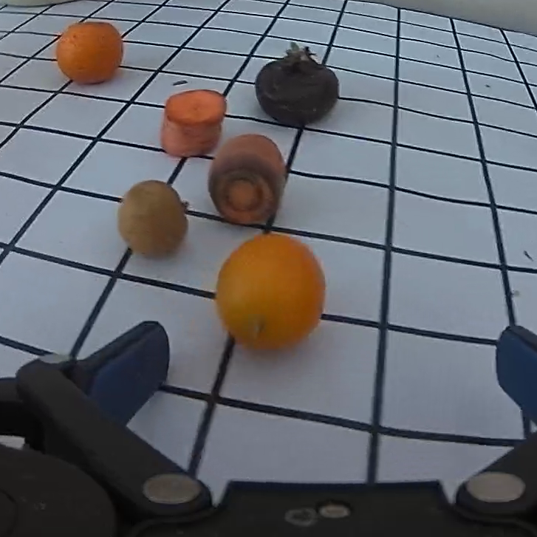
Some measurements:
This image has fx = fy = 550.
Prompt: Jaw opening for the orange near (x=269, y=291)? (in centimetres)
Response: Best guess: 3.1 cm.

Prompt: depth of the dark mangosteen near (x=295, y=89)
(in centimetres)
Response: It's about 26.9 cm away.

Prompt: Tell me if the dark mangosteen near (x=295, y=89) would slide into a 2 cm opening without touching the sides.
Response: No

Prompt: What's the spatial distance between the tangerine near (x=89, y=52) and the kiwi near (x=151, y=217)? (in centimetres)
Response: Best guess: 15.1 cm.

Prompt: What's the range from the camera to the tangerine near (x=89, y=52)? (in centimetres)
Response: Roughly 27.5 cm.

